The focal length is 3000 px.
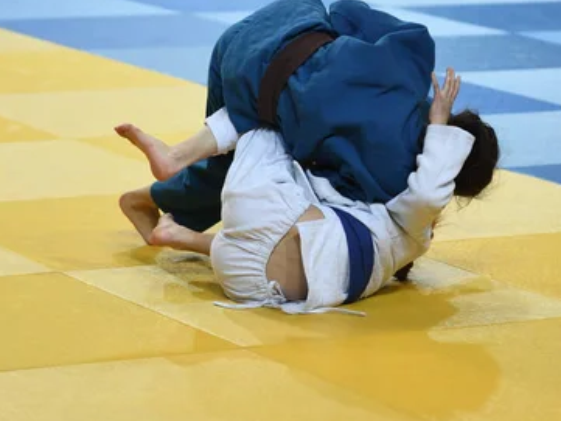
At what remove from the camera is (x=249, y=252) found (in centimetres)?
993

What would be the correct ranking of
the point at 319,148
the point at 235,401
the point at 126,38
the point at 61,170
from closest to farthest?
the point at 235,401, the point at 319,148, the point at 61,170, the point at 126,38

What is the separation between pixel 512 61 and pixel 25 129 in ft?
16.8

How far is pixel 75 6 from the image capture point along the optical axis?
21265 millimetres

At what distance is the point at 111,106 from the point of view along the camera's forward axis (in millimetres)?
15698

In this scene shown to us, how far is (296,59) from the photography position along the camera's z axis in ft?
33.3

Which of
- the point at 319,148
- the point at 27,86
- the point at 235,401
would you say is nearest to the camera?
the point at 235,401

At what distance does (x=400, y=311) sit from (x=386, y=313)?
69 mm

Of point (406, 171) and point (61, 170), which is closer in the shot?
point (406, 171)

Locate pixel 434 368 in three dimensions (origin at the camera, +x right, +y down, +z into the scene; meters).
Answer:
(0.47, 0.48, 9.08)

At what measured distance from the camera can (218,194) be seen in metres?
11.0

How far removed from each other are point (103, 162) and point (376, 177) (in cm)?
373

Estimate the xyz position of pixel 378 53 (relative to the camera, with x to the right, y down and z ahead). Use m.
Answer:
(0.33, -0.52, 10.03)

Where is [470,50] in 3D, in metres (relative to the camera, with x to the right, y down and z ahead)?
(1.22, -1.03, 19.36)

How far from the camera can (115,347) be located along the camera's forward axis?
9.22 m

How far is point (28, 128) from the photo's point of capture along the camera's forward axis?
14.6 meters

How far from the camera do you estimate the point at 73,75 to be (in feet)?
55.9

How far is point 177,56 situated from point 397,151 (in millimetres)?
8532

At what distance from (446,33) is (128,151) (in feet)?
21.8

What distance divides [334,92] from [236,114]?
2.04 ft

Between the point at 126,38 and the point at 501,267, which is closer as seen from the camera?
the point at 501,267

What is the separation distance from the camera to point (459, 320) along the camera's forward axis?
32.6 ft

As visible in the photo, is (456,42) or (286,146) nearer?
(286,146)
